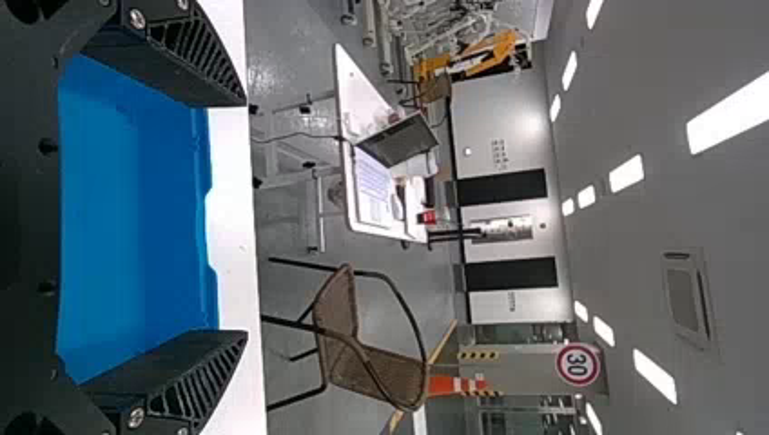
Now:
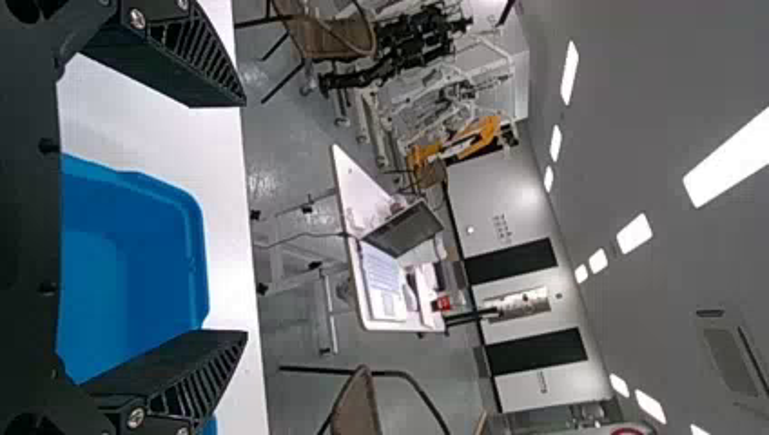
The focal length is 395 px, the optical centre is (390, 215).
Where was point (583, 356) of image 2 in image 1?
[553, 282]
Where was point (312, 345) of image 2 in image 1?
[301, 242]
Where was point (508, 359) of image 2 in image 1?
[484, 278]
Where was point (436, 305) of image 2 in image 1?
[421, 218]
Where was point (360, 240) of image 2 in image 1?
[354, 145]
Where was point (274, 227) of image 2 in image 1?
[271, 124]
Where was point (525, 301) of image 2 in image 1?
[509, 227]
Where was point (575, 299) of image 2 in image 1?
[558, 231]
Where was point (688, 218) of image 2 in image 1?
[682, 165]
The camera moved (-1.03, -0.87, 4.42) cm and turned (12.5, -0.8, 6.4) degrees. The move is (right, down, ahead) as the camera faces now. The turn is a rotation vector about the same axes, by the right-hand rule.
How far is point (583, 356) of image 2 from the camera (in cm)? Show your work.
In image 1: (553, 282)
Lens distortion: small
Without the rotation = (553, 282) rotated by (-12.5, 0.8, -6.4) degrees = (581, 355)
Disparity in x = 581 - 583 = -2 px, too small to triangulate
Estimated depth ≈ 868.3 cm
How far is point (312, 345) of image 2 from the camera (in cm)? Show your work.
In image 1: (301, 242)
Lens distortion: small
Without the rotation = (301, 242) rotated by (-12.5, 0.8, -6.4) degrees = (312, 341)
Disparity in y = 341 - 345 = -4 px, too small to triangulate
Estimated depth ≈ 219.4 cm
